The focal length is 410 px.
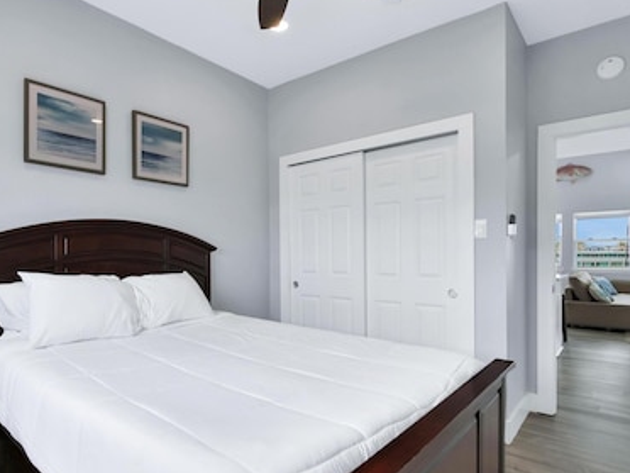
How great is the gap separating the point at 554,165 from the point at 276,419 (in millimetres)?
3396

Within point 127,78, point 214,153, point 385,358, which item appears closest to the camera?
point 385,358

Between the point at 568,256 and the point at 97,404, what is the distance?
31.3 ft

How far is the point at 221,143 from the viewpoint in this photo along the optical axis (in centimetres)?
373

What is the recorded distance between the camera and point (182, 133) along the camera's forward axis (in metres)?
3.32

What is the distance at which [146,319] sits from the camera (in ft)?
8.19

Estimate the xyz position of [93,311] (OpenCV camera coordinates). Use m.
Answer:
(-1.23, 0.42, 2.11)

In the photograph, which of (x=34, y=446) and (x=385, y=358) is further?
(x=385, y=358)

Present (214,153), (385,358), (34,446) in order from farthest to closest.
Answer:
(214,153)
(385,358)
(34,446)

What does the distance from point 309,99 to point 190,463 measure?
3540 mm

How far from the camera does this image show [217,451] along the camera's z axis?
0.97m

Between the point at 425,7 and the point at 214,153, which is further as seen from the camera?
the point at 214,153

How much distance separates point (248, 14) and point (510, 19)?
71.4 inches

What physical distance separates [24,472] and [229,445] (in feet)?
4.08

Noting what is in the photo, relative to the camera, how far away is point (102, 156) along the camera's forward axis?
2724mm

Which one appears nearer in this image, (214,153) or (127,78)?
(127,78)

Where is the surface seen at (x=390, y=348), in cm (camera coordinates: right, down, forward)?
(36, 57, 213)

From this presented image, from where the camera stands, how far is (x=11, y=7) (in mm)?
2304

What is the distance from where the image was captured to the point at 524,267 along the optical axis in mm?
3496

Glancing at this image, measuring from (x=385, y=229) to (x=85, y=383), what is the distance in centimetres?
256

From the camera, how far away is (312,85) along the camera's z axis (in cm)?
393

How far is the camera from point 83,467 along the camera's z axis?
112 centimetres

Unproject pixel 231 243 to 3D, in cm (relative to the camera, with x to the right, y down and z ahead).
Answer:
(-81, 7, 378)
